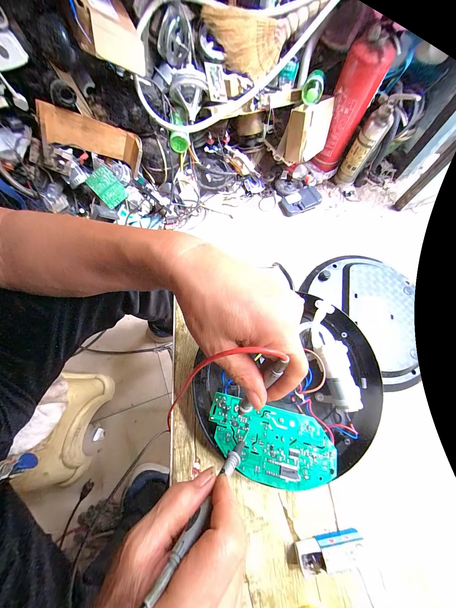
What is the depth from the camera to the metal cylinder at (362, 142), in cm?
91.3
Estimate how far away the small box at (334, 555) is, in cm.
23.6
